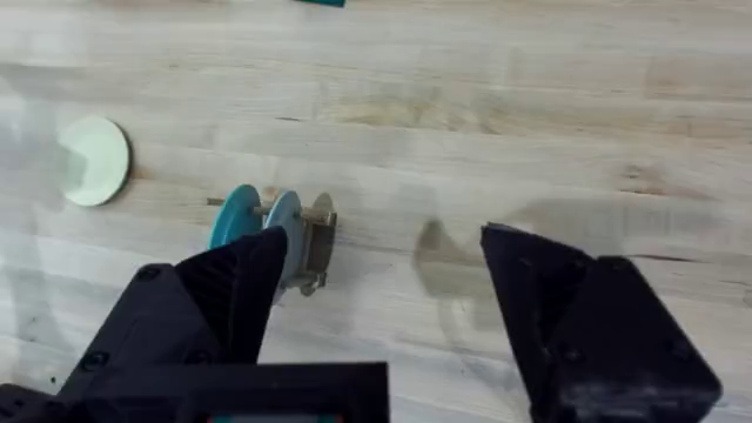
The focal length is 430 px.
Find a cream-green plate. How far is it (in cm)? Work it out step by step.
Pixel: (95, 153)
Edges: (93, 116), (95, 204)
Apparent span = sqrt((95 - 93)**2 + (204 - 116)**2) = 88 px
Physical span ~ 11.6 cm
Depth = focal length * physical span / apparent span = 430 * 11.6 / 88 = 56.7 cm
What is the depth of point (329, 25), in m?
0.491
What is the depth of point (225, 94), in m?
0.518
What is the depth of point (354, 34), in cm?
48.3
